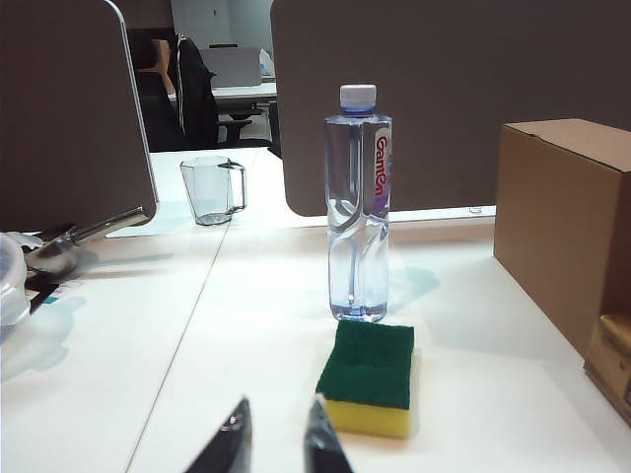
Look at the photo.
Prompt: How far ahead of your fingertips is the sponge seen at (370, 378), counting only the way the gripper faces?
Response: approximately 18.5 cm

Prompt: What forward advance puts the fingertips level with the bottle seen at (357, 202)?
Response: approximately 31.2 cm

Prompt: If the gripper were to line up with the box seen at (562, 227), would it shift left or right?
Response: right

Prompt: I need to center on the bottle seen at (357, 202). Shift left or right?
Response: right

Prompt: how far sideways is the sponge seen at (370, 378) from the tool tip
Response: 4.3 cm right

Prompt: Moving forward 40 cm along where it's aimed, does the hand stay short of the box seen at (562, 227)?
Response: no

